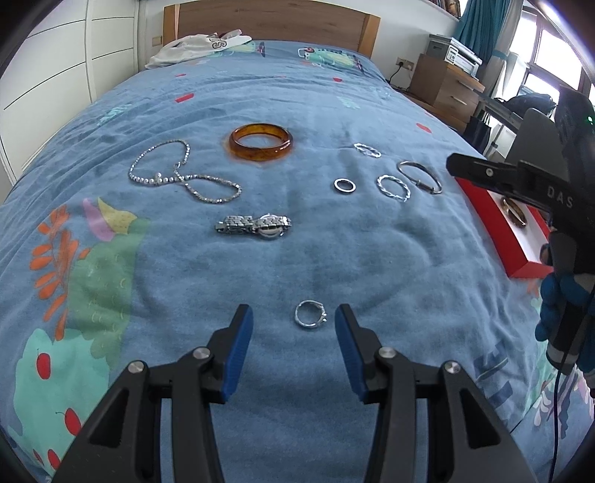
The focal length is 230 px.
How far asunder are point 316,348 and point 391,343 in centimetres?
5.1

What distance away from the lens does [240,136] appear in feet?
0.806

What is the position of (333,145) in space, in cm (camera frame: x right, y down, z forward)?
(4.8, -13.1, 26.2)

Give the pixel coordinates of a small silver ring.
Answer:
[311,313]

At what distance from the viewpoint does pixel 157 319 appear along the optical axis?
0.123m

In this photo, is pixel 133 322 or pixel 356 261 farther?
pixel 356 261

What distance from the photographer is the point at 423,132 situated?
1.347ft

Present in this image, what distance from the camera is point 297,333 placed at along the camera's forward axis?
0.134m

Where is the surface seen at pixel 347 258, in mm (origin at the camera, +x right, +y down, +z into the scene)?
(40, 6, 170)

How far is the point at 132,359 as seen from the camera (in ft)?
0.338

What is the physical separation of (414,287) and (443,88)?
1853mm

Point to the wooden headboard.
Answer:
(272,23)

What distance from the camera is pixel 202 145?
228 millimetres

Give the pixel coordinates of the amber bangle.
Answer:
[260,142]

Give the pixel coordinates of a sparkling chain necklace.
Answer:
(182, 173)

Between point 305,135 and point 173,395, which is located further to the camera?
point 305,135

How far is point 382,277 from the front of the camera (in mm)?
163

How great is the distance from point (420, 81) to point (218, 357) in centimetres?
215.7

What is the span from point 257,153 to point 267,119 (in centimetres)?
10.0

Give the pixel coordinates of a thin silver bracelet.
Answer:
[419,178]

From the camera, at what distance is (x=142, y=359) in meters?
0.105

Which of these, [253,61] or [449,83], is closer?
[253,61]

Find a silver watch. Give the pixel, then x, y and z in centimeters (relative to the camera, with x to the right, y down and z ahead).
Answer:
[257, 225], at (-2.9, -1.9, 17.6)
